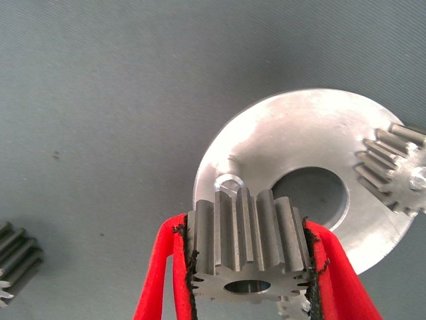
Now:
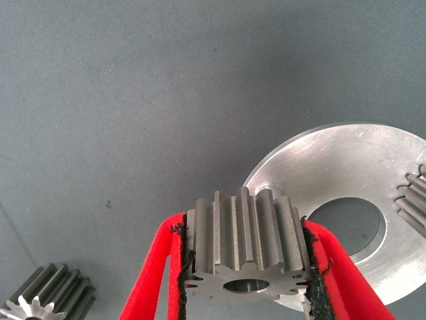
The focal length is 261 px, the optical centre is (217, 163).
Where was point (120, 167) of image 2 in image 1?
[68, 113]
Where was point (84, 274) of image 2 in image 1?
[30, 233]
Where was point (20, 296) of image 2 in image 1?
out of view
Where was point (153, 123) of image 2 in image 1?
[105, 65]
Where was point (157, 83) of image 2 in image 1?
[109, 20]
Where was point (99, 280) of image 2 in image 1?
[47, 240]
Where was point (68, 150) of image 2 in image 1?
[10, 91]
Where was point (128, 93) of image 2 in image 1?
[77, 29]
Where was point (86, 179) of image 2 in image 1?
[32, 126]
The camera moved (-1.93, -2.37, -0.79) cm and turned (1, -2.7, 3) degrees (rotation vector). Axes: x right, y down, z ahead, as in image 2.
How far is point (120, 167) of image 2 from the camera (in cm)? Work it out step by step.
Same point in image 1: (68, 113)
Lens distortion: small
Without the rotation = (68, 113) rotated by (-1, 2.7, -3) degrees = (82, 126)
Parallax in y = 126 − 167 = -41 px
Pixels from centre = 126 − 163 = -37 px
Depth = (focal length × move down − pixels from centre × move ahead) ÷ parallax = (261 × (-2.37) − (-37) × (-0.79)) ÷ (-41) = (-618.57 − 29.23) ÷ (-41) = -647.8 ÷ (-41) = 15.8 cm
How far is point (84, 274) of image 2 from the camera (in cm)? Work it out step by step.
Same point in image 1: (30, 233)
Lens distortion: small
Without the rotation = (30, 233) rotated by (-1, 2.7, -3) degrees = (51, 245)
Parallax in x = 51 − 84 = -33 px
Pixels from centre = 51 − 217 = -166 px
Depth = (focal length × move right − pixels from centre × move ahead) ÷ parallax = (261 × (-1.93) − (-166) × (-0.79)) ÷ (-33) = (-503.73 − 131.14) ÷ (-33) = -634.87 ÷ (-33) = 19.2 cm
